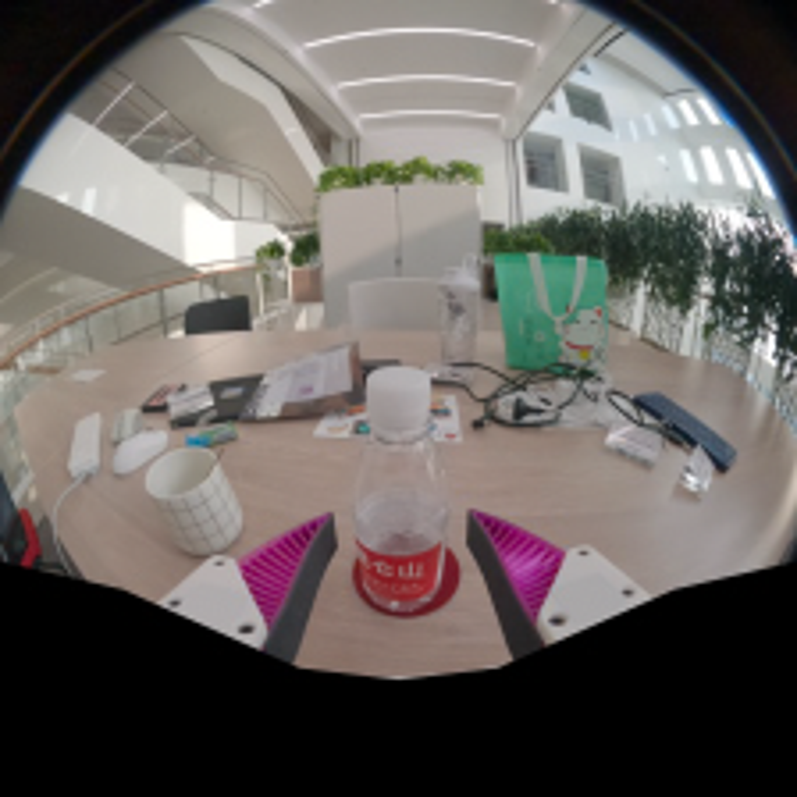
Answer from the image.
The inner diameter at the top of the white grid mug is 77mm.
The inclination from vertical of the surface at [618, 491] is 90°.
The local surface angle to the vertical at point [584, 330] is 4°.
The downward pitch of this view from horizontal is 26°.
